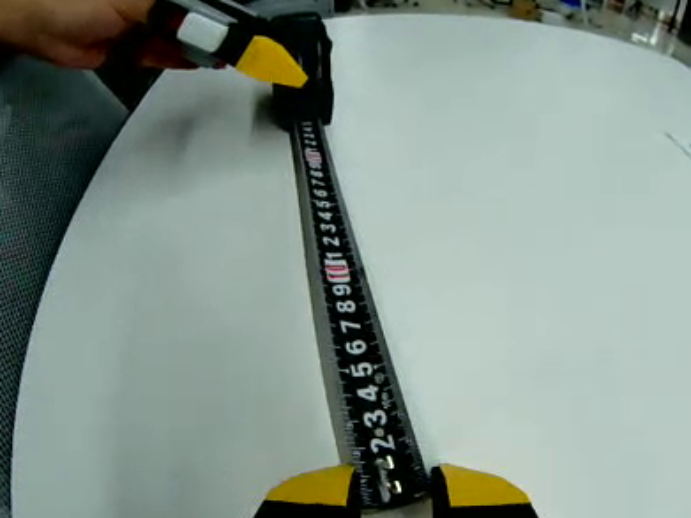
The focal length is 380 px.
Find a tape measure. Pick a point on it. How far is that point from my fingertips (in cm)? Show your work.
Where the fingertips would meet: pixel (411, 449), depth ~ 12.5 cm
Tape measure: pixel (368, 409), depth ~ 12.9 cm
Ahead = object depth - fingertip depth = 12.9 - 12.5 = 0.4 cm
Right of the fingertips ~ -1.5 cm
Down from the fingertips ~ -1.5 cm
Distance = sqrt(ahead**2 + right**2 + down**2) = sqrt(0.4**2 + (-1.5)**2 + (-1.5)**2) = 2.2 cm
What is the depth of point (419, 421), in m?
0.134
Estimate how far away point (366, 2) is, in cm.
322.8
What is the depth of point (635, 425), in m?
0.129
